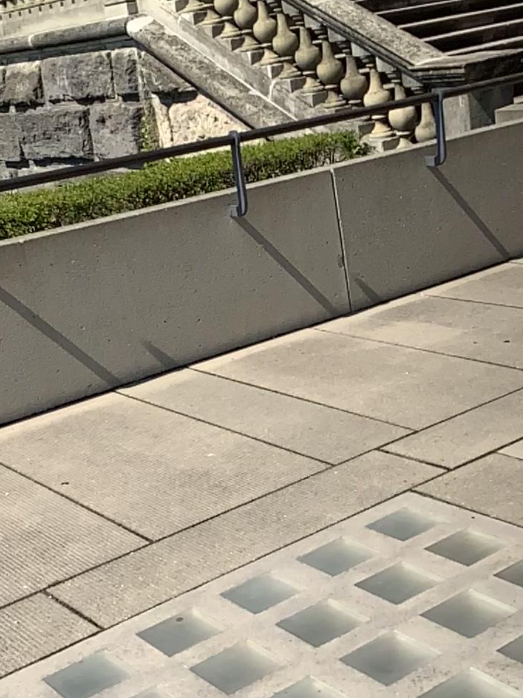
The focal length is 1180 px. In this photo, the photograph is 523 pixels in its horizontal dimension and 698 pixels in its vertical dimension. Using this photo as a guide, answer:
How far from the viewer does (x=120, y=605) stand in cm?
331

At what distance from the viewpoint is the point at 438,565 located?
3224mm

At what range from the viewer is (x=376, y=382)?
4.95 m

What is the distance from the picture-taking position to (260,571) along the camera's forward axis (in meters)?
3.37

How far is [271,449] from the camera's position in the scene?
172 inches

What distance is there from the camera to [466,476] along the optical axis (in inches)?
150

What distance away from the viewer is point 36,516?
13.4ft

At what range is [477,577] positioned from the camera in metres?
3.13
